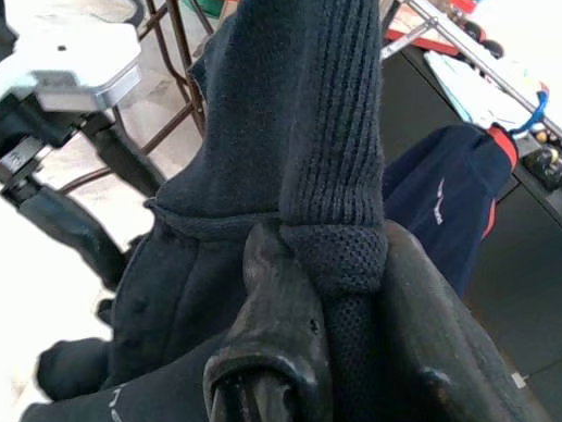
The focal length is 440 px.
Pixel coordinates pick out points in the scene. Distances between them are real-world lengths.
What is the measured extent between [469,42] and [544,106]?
0.144 meters

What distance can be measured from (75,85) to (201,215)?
0.117 metres

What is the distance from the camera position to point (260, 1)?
3.52 inches

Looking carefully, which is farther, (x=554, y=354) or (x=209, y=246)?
(x=554, y=354)

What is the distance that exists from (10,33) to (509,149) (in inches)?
23.46

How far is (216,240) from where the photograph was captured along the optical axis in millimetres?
132

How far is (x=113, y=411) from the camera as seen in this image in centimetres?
16.8

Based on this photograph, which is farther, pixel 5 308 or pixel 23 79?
pixel 5 308

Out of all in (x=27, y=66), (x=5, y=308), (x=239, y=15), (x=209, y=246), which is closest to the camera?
(x=239, y=15)

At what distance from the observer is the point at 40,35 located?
21.6cm

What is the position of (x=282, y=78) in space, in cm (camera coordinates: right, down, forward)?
(0.0, -2.9, 9.8)

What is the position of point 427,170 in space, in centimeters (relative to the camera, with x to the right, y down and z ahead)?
(25.5, -7.0, 76.0)

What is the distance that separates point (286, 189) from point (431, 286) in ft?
0.090

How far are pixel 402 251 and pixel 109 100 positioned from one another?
7.10 inches

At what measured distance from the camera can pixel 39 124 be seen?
22.6 cm

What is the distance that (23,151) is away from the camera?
0.225m

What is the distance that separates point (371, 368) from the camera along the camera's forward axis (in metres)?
0.063

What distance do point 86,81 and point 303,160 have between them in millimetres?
167

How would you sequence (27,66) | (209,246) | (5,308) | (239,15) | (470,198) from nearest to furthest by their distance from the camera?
(239,15), (209,246), (27,66), (470,198), (5,308)

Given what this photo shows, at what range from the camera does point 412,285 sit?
0.064m

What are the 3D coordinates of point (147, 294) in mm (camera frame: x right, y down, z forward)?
(-50, 31, 163)

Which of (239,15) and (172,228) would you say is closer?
(239,15)

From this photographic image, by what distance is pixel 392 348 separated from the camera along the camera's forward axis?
0.060 m
